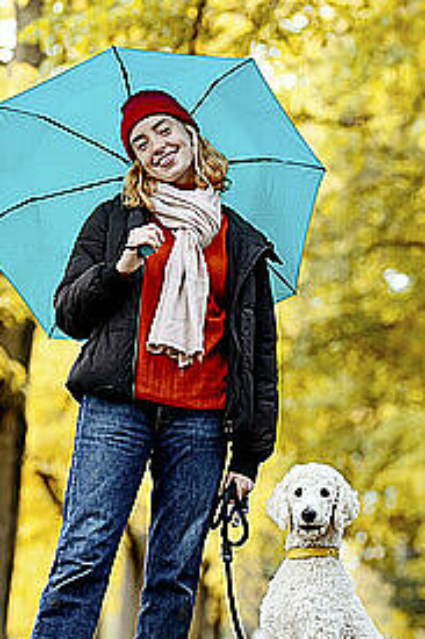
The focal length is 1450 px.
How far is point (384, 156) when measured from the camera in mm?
19572

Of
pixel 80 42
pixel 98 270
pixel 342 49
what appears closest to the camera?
pixel 98 270

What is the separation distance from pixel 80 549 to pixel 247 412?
2.77ft

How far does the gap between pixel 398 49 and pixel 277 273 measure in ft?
32.2

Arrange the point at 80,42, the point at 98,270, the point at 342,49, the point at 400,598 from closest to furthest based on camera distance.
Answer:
1. the point at 98,270
2. the point at 80,42
3. the point at 342,49
4. the point at 400,598

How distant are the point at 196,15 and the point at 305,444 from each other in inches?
454

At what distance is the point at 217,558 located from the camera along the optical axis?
22128 mm

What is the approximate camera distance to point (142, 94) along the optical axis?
231 inches

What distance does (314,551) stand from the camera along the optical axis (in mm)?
5549

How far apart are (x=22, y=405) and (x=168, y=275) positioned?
1117 cm

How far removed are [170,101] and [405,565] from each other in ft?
78.6

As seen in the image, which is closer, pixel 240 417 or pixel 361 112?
pixel 240 417

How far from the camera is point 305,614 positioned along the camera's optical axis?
17.6 feet

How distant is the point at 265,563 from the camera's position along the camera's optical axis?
108 ft

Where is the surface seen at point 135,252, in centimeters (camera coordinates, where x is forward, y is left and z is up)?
(538, 28, 24)

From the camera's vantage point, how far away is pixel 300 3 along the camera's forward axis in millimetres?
10772

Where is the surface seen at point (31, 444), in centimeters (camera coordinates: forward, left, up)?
(1990, 248, -172)

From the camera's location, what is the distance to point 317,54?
62.8 feet

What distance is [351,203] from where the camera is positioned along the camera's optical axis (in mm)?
19264

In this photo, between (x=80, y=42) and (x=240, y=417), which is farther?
(x=80, y=42)

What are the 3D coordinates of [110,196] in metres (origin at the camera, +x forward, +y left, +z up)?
(6.16, 0.43, 0.51)

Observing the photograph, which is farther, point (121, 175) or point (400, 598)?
point (400, 598)

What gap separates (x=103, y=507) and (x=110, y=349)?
59 centimetres
